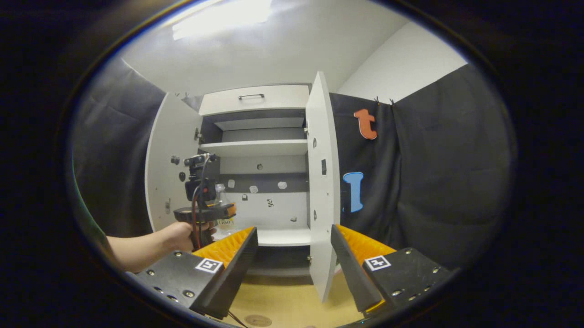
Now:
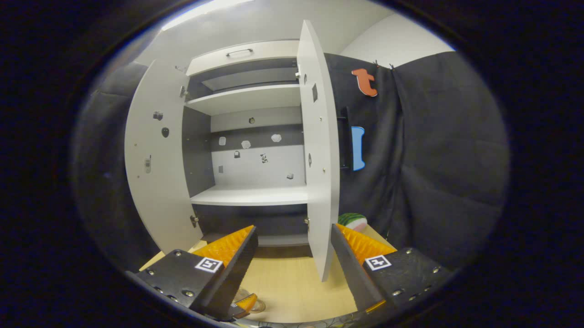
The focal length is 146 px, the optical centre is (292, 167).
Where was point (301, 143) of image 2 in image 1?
[305, 190]
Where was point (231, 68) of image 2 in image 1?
[243, 113]
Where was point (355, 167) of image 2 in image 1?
[353, 209]
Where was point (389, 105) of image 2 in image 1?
[388, 145]
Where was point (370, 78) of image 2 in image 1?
[371, 119]
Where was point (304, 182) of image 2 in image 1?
[307, 225]
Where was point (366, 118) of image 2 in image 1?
[365, 162]
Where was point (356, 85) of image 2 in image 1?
[357, 129]
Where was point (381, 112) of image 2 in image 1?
[379, 155]
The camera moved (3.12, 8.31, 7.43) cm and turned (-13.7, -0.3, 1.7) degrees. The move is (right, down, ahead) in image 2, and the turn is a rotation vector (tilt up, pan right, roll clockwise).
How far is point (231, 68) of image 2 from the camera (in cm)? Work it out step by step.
Match in image 1: (243, 113)
Lens distortion: too large to triangulate
Depth by eye ≈ 43.7 cm
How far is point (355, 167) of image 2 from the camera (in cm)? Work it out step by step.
Match in image 1: (353, 209)
Lens distortion: too large to triangulate
Depth by eye ≈ 87.3 cm
